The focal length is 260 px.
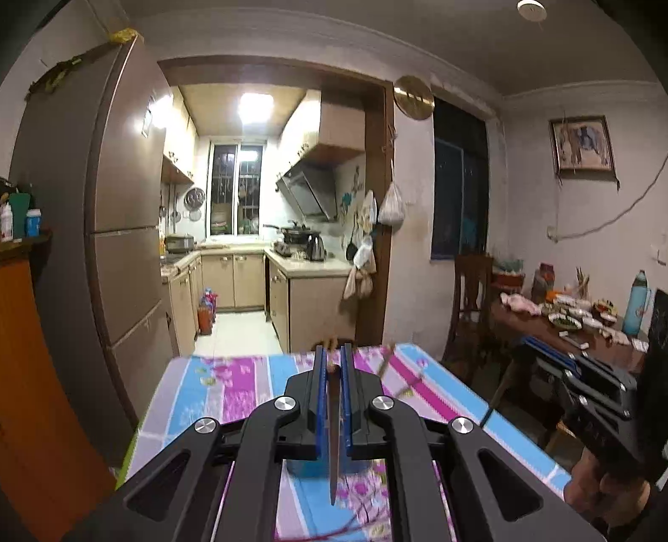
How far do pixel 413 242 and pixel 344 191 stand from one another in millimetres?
855

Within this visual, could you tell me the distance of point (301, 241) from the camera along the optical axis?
7.421 ft

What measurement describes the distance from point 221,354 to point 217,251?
51.64 inches

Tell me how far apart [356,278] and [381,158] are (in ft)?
2.665

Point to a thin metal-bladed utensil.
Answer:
(334, 440)

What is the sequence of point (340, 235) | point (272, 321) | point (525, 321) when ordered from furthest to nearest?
point (272, 321), point (340, 235), point (525, 321)

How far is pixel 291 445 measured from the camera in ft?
0.202

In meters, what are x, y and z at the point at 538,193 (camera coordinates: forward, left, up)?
(1.666, -1.768, 0.704)

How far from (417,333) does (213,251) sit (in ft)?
7.772

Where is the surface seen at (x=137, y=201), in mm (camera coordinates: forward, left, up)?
(767, 754, 278)

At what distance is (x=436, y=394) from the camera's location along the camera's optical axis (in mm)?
557

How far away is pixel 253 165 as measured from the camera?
10.823ft

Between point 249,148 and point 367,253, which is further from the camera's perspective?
point 249,148

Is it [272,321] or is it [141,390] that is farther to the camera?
[272,321]

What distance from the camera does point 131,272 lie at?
74.8cm

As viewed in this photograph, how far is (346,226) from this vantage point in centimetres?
219.8

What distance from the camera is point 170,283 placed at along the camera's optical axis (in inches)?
57.57

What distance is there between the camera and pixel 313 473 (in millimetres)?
318
